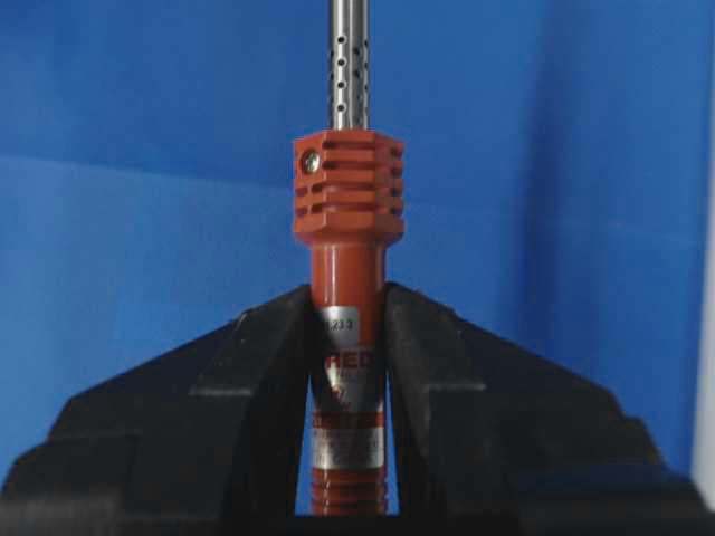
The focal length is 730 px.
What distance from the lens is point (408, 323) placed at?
12.4 centimetres

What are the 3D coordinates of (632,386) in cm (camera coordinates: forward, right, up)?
(20.7, 8.0, -3.1)

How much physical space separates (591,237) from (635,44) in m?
0.063

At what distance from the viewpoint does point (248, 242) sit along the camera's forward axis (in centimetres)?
23.6

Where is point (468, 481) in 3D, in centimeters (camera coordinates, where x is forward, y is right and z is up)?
(7.5, 1.2, -2.1)

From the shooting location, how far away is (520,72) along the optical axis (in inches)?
9.05

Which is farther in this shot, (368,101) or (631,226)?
(631,226)

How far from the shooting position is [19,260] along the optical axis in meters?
0.254

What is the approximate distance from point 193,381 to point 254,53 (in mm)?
178

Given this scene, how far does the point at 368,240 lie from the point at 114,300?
123 mm

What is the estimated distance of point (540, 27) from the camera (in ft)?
0.760

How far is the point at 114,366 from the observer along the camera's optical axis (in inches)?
9.41

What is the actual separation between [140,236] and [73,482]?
0.181m

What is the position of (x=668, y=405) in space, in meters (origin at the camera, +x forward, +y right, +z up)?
(0.204, 0.089, -0.036)

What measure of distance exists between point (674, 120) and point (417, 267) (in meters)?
0.089

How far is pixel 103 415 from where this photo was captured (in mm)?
85

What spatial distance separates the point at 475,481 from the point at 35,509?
0.043 m

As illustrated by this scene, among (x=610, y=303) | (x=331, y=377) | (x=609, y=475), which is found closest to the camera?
(x=609, y=475)

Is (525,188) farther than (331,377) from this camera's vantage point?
Yes

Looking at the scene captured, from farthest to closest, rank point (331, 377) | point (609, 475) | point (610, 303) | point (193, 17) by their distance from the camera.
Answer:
point (193, 17), point (610, 303), point (331, 377), point (609, 475)

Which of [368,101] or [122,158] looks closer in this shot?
[368,101]

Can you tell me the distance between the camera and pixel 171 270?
24.0cm

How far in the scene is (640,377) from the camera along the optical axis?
8.16 inches
